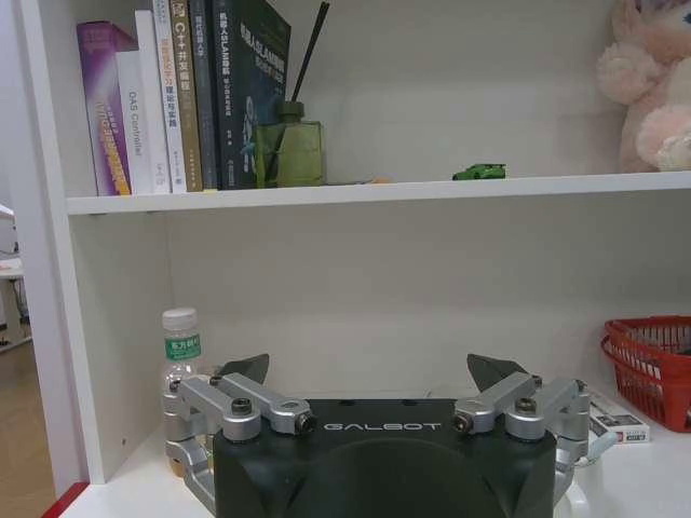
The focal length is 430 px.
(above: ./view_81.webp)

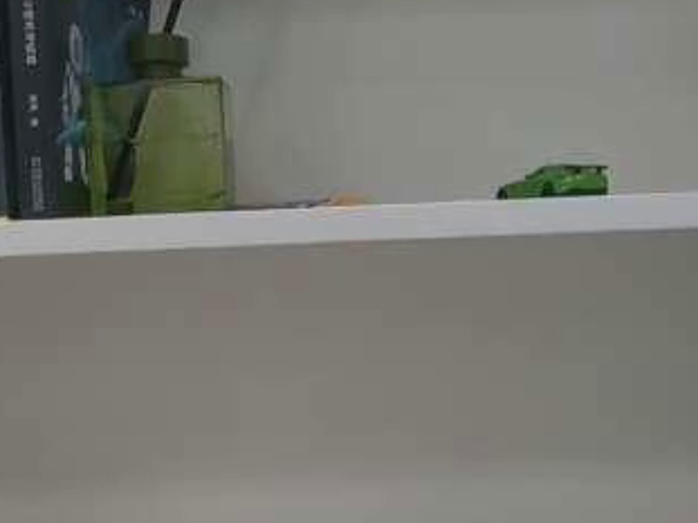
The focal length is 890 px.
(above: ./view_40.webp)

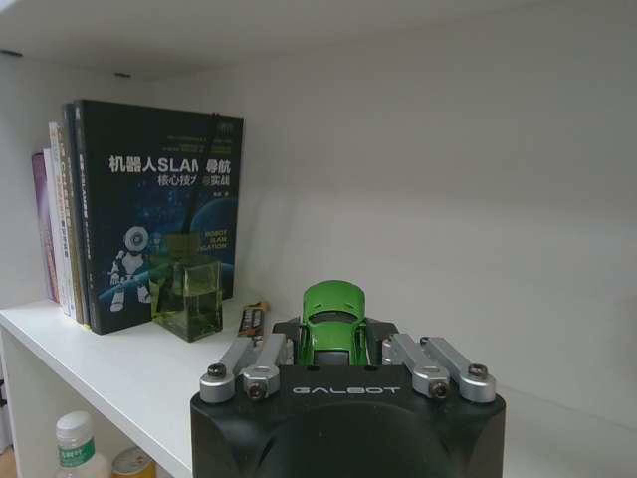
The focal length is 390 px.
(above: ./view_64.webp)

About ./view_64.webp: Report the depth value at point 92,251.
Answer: about 44.6 cm
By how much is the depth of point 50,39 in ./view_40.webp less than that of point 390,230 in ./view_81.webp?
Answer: 18.6 cm
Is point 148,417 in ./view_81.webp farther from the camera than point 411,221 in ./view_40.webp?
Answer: yes
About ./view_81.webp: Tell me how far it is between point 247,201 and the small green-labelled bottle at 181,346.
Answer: about 20.0 cm
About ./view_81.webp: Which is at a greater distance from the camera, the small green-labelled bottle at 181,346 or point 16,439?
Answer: point 16,439
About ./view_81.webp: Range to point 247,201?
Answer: about 46.2 cm
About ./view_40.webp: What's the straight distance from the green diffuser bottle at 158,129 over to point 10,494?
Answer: about 34.0 cm
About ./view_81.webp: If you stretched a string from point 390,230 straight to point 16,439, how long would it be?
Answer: about 238.0 cm
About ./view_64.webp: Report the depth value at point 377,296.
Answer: about 44.8 cm
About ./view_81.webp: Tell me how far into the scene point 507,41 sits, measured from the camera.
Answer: about 65.4 cm
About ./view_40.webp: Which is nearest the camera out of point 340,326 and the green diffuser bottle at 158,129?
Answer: the green diffuser bottle at 158,129
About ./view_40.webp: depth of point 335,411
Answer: about 70.8 cm
